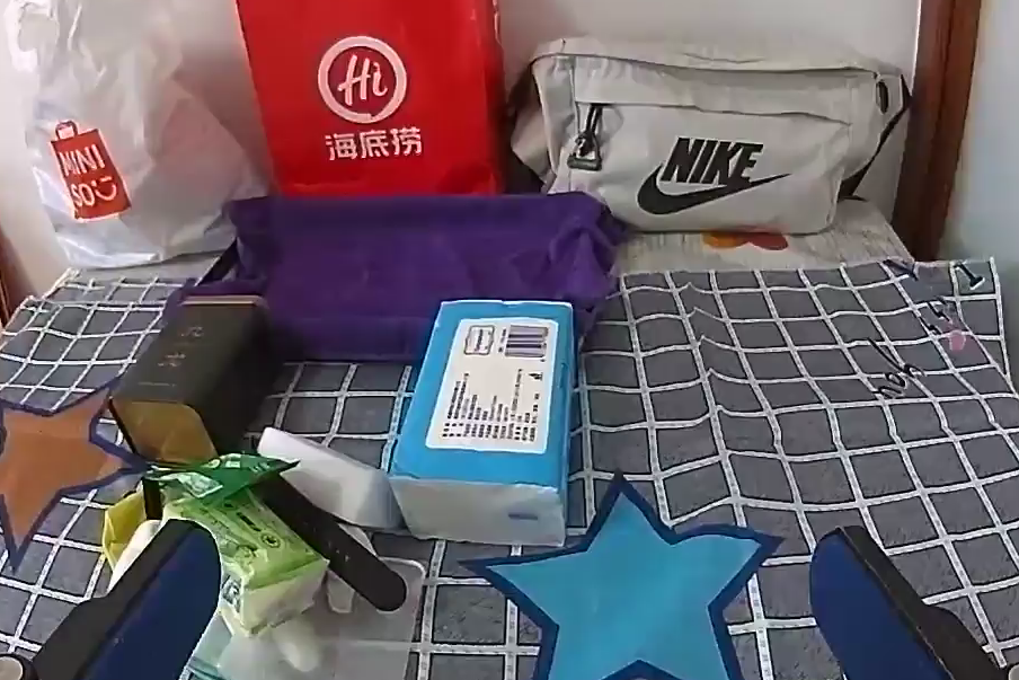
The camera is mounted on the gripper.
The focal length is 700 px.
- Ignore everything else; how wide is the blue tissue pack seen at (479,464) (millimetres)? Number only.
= 91
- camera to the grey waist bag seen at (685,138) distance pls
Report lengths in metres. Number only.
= 0.596
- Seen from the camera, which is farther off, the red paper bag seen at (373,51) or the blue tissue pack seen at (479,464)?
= red paper bag
